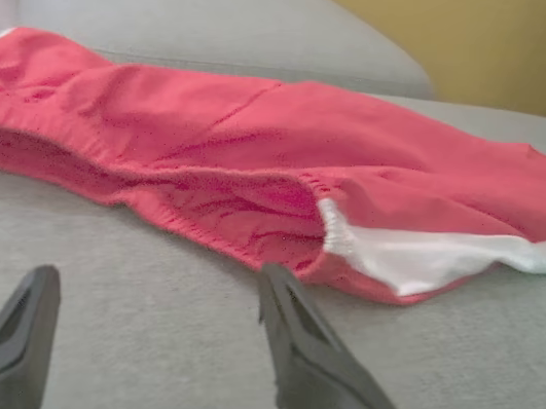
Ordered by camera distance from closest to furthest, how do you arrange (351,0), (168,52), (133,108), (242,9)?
(133,108)
(168,52)
(242,9)
(351,0)

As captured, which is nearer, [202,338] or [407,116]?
[202,338]

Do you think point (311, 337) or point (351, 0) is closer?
point (311, 337)

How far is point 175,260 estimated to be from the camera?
21.5 centimetres

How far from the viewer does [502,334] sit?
0.247 metres

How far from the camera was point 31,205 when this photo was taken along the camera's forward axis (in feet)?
0.706

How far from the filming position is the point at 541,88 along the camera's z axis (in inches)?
31.04

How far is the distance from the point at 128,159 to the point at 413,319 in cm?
15.0

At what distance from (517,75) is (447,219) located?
0.604 metres

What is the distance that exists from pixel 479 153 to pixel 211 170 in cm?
18.9

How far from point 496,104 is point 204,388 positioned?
74.7 cm

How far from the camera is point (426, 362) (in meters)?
0.218

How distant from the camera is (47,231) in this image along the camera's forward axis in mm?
204

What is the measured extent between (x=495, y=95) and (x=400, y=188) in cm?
62.3

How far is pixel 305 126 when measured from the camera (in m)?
0.268

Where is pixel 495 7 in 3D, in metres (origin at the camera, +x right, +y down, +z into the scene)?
(0.302, -0.273, 0.794)

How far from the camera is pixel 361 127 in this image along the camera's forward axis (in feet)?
0.943

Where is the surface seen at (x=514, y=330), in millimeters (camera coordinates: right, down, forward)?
(108, 58, 253)

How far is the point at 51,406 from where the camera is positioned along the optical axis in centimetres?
14.6

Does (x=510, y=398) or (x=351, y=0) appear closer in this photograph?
(x=510, y=398)

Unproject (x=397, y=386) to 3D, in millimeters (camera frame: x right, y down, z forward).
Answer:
(47, 70, 203)

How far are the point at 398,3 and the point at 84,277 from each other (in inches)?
35.17

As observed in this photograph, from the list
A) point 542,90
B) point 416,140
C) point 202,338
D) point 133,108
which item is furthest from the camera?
point 542,90
